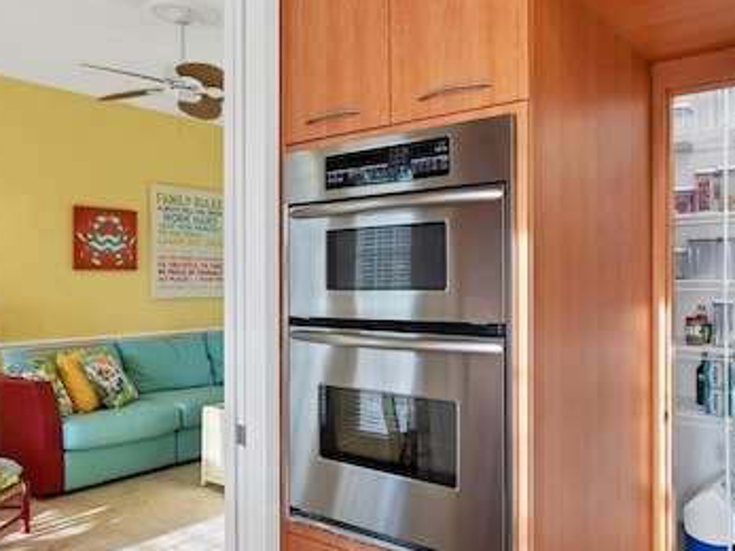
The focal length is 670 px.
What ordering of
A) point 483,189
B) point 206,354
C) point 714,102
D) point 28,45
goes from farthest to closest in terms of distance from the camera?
point 206,354
point 28,45
point 714,102
point 483,189

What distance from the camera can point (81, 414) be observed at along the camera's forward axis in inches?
177

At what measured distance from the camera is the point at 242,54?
185 centimetres

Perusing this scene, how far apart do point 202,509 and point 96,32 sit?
2.79 m

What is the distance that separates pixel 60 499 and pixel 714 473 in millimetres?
3755

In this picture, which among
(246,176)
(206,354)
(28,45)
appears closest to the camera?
(246,176)

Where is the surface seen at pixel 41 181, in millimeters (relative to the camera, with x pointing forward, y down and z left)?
(5047, -672, 2286)

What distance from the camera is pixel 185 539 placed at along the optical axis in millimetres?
3568

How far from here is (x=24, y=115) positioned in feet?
16.2

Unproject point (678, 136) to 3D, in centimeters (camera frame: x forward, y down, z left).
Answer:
(310, -68, -152)

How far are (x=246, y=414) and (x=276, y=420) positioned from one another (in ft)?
0.26

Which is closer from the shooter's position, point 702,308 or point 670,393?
point 670,393

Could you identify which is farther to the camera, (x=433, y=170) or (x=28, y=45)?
(x=28, y=45)

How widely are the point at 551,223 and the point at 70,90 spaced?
468 cm

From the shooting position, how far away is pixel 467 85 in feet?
4.70

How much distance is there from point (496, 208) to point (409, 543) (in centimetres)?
80

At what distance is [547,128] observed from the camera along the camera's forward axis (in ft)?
4.66

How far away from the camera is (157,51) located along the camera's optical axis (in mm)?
4302

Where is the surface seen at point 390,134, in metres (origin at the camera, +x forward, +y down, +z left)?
(1.59, -0.34, -0.06)

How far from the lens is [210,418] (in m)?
4.32

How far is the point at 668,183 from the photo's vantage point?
2.01 metres

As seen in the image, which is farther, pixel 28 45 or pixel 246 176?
pixel 28 45

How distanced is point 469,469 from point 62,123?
4675 millimetres
